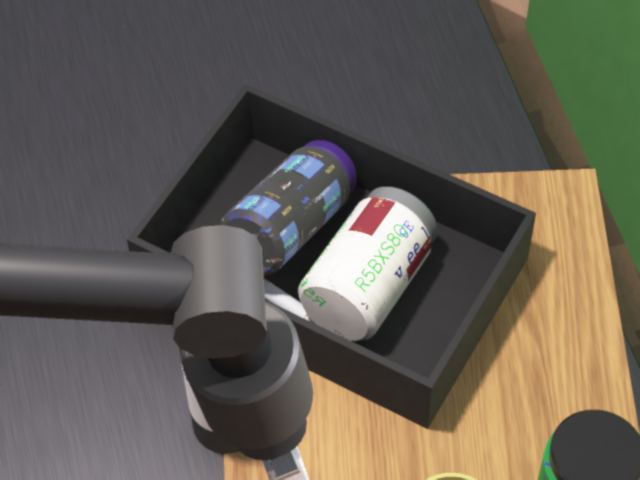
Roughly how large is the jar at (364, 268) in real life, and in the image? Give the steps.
True size ≈ 14.1 cm
Endpoints: (324, 327), (413, 196)
Apparent size = sqrt((413 - 324)^2 + (327 - 196)^2) = 158 px
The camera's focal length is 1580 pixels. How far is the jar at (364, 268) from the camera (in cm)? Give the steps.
Distance = focal length * true size / apparent size = 1580 * 14.1 / 158 = 141.0 cm
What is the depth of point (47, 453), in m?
1.355
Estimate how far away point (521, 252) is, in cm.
141.2
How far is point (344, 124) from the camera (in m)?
1.546
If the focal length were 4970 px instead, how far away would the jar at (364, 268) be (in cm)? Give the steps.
Distance = focal length * true size / apparent size = 4970 * 14.1 / 158 = 443.5 cm
